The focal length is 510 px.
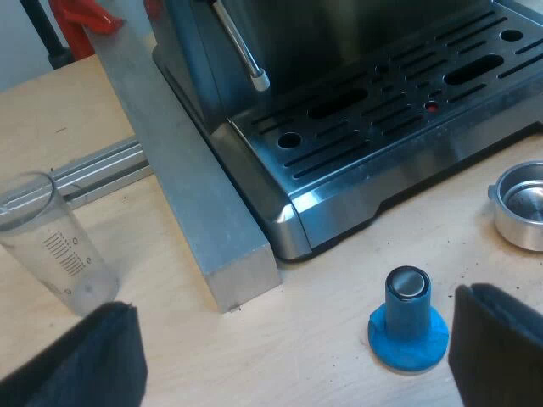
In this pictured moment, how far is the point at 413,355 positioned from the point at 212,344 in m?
0.14

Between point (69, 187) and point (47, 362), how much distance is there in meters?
0.42

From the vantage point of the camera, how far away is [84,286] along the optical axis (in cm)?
38.5

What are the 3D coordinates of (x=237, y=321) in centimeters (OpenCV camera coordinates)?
(-2.9, 7.7, 37.4)

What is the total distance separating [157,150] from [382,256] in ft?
0.68

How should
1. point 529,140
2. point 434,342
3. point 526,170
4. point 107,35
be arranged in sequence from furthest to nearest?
point 107,35, point 529,140, point 526,170, point 434,342

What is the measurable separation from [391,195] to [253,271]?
125mm

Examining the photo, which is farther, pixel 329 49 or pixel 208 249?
pixel 329 49

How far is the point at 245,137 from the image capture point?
0.42 meters

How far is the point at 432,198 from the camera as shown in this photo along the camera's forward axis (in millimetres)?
419

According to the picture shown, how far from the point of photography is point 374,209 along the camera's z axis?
0.40 metres

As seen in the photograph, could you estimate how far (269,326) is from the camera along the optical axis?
367mm

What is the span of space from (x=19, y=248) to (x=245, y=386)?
6.76 inches

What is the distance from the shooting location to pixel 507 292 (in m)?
0.35

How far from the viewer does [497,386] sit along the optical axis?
0.10 metres

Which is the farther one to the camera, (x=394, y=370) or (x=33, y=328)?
(x=33, y=328)

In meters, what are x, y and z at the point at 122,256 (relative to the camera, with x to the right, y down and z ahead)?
(-0.131, 0.034, 0.436)

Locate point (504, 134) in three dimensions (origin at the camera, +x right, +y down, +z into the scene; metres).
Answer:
(0.182, -0.066, 0.418)

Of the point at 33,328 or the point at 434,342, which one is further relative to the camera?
the point at 33,328

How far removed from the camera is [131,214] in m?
0.47

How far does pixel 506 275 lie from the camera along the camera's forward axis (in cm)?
36.3

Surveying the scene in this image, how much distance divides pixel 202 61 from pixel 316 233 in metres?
0.16

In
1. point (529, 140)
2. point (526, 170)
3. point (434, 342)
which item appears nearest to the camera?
point (434, 342)
